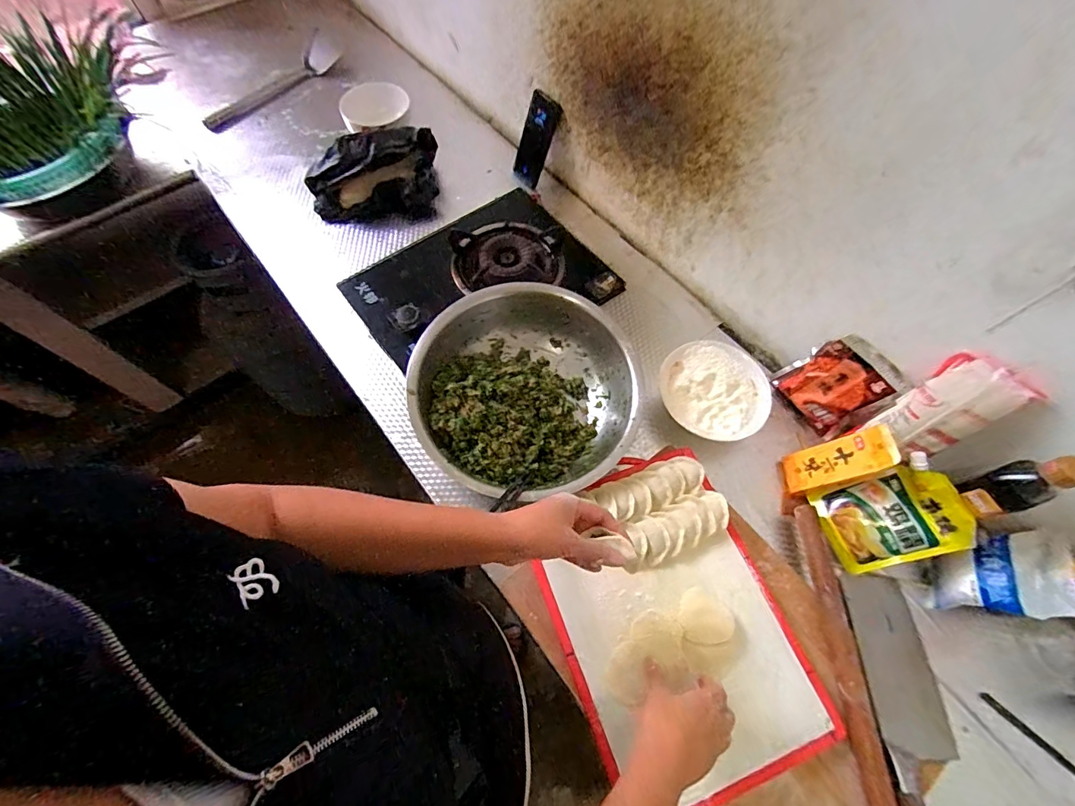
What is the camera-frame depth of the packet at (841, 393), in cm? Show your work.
Opposite edges: (796, 411), (886, 357)
Real size across the view: about 16.4 cm
Apparent size = sqrt((886 - 796)^2 + (411 - 357)^2) = 105 px
Focal length: about 450 px
Distance = focal length * real size / apparent size = 450 * 16.4 / 105 = 70.3 cm
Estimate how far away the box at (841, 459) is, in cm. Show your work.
Opposite edges: (783, 481), (896, 443)
Real size across the view: about 17.0 cm
Apparent size = sqrt((896 - 783)^2 + (481 - 443)^2) = 119 px
Distance = focal length * real size / apparent size = 450 * 17.0 / 119 = 64.3 cm
